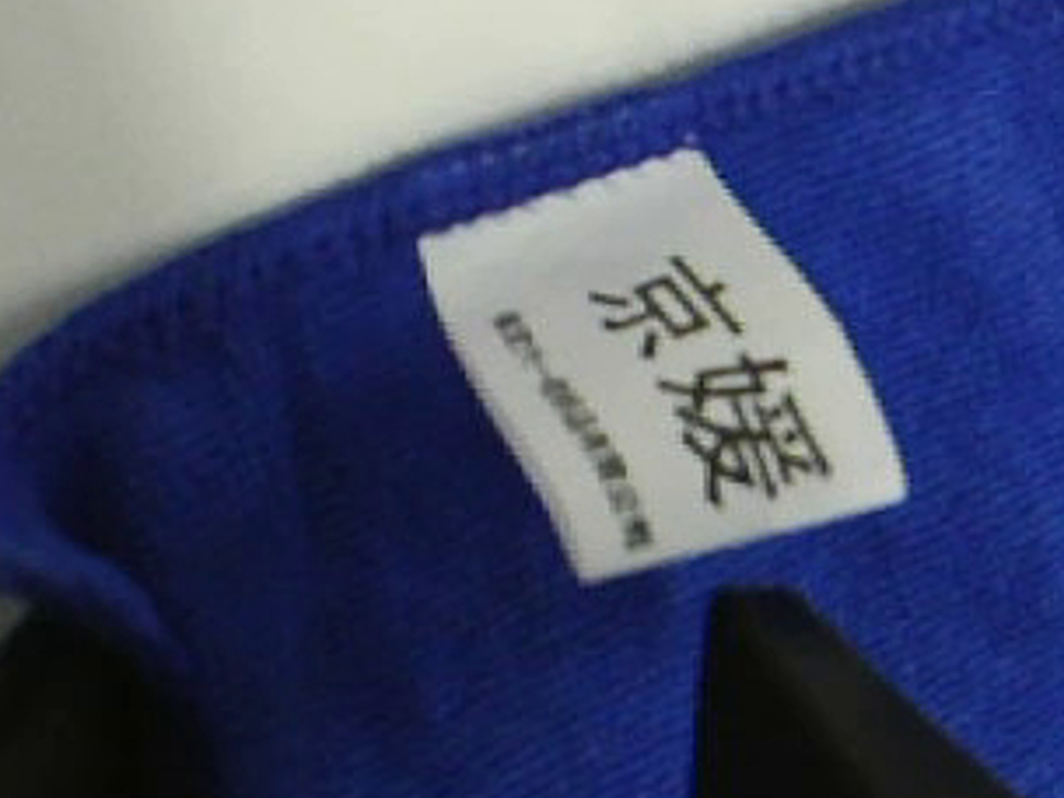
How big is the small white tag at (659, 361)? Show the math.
Actual size ≈ 2.9 cm
Edge pixels: (600, 181), (720, 543)
Size in the image = √((720 − 600)² + (543 − 181)²) = 381 px
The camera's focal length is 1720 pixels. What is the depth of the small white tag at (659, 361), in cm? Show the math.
Depth = focal length × actual size / size in the image = 1720 × 2.9 / 381 = 13.1 cm
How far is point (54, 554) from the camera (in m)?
0.114
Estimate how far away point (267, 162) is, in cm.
13.1
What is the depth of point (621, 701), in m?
0.134
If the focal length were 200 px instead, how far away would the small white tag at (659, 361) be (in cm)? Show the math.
Depth = focal length × actual size / size in the image = 200 × 2.9 / 381 = 1.5 cm
